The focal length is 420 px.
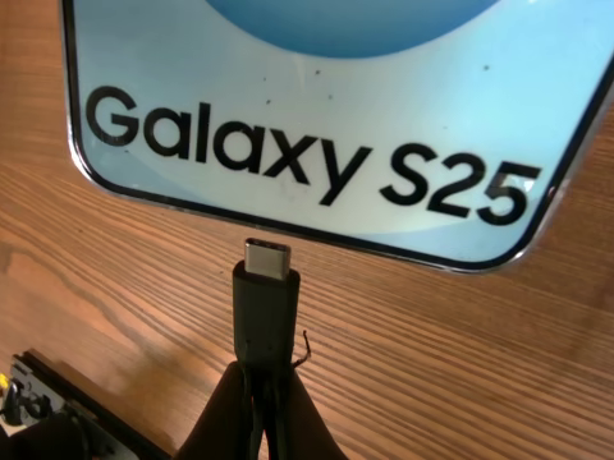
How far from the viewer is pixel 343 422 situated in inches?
12.91

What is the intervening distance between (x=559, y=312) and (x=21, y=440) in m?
0.47

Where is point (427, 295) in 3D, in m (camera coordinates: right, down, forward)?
(0.083, 0.046, 0.300)

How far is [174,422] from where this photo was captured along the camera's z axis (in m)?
0.40

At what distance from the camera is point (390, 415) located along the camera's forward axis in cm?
31.3

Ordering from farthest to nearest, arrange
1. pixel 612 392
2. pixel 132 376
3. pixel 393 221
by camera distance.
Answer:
pixel 132 376
pixel 612 392
pixel 393 221

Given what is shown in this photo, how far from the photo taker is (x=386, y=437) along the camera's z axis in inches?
12.39

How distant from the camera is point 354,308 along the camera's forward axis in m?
0.32

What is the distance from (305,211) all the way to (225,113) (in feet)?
0.06

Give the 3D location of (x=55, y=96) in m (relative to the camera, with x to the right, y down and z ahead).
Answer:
(-0.299, -0.160, 0.463)

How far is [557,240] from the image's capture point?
26.8 centimetres

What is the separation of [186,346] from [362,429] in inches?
6.99

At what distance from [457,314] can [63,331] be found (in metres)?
0.44

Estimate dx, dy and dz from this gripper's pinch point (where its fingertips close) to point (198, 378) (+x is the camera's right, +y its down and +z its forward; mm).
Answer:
(-92, 107, 291)

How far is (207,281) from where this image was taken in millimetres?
377

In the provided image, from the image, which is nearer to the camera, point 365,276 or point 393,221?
point 393,221

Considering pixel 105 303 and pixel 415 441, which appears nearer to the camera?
pixel 415 441

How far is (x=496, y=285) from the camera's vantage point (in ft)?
0.93

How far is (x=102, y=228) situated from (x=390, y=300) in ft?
1.03

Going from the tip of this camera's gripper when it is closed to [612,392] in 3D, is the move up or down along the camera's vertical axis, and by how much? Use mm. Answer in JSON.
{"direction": "down", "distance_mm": 60}

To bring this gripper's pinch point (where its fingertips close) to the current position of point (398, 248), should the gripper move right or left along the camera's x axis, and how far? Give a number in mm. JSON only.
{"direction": "right", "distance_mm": 24}

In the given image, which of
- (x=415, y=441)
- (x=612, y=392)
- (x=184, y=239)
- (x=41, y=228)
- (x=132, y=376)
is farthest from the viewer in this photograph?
(x=41, y=228)

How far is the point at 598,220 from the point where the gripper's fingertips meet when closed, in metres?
0.25

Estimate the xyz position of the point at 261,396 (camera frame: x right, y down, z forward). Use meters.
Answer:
(-0.009, 0.034, 0.084)

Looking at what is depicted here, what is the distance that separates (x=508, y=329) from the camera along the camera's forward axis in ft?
0.92

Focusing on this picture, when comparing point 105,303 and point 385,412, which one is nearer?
point 385,412

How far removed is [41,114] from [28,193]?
10.2 centimetres
